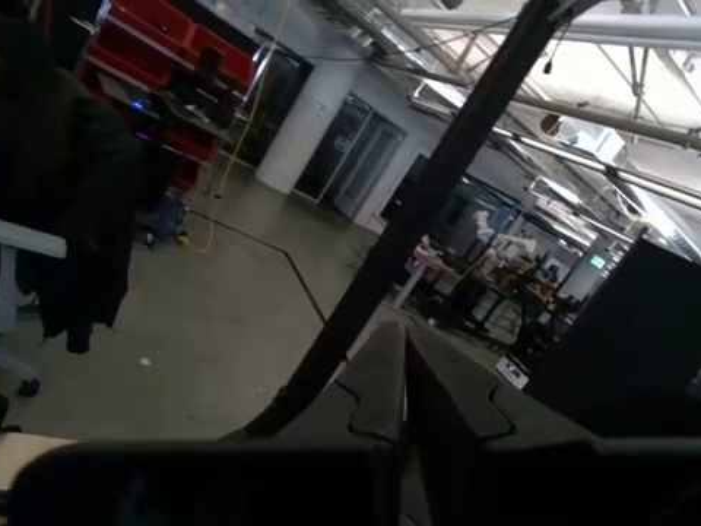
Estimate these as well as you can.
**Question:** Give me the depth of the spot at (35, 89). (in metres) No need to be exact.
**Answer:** around 1.4 m

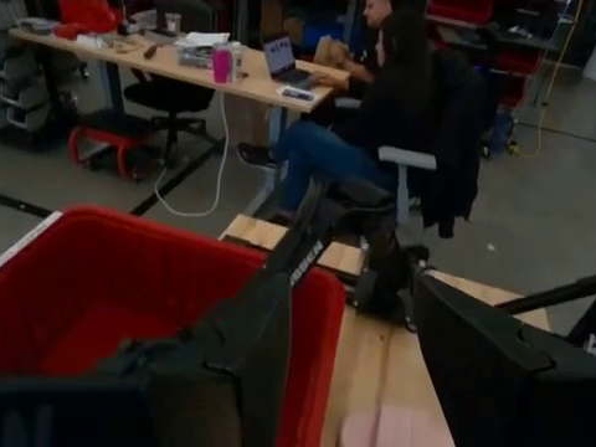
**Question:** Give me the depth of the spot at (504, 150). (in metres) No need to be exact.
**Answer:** around 4.0 m

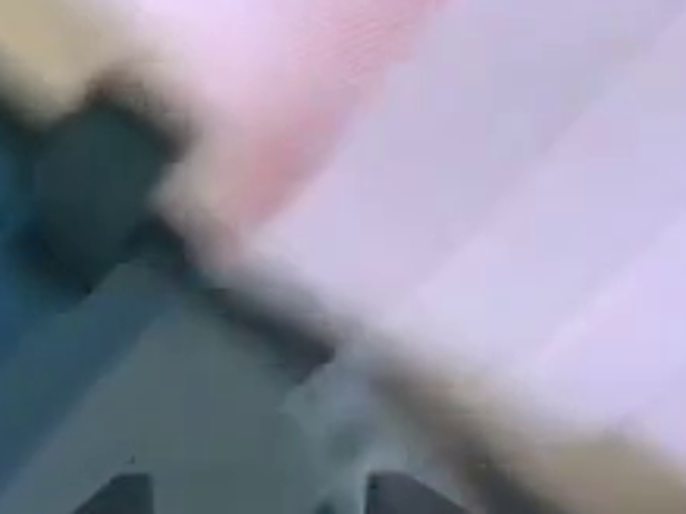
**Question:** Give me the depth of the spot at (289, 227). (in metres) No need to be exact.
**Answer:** around 0.2 m

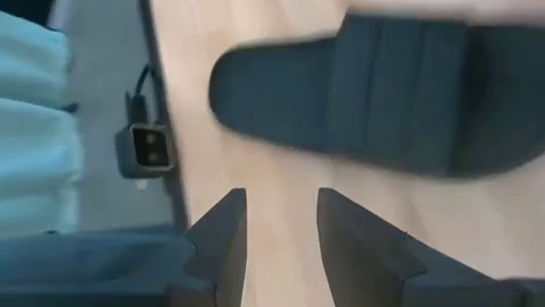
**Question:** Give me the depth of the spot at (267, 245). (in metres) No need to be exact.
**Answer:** around 0.3 m

